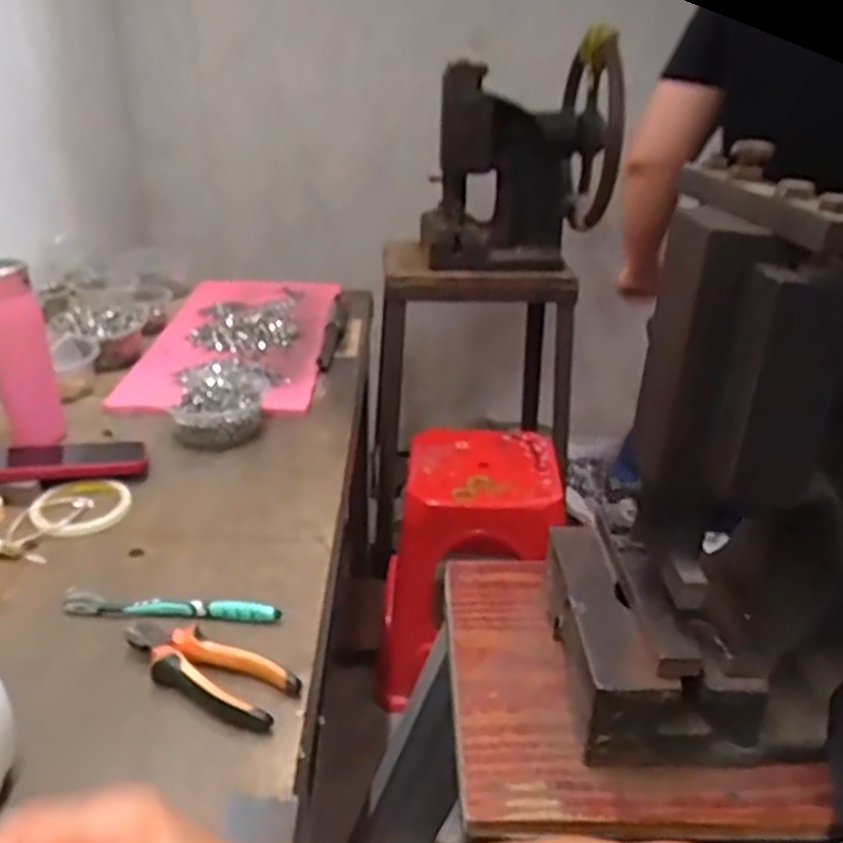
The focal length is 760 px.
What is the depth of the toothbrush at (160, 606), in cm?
66.1
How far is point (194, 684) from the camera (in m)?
0.586
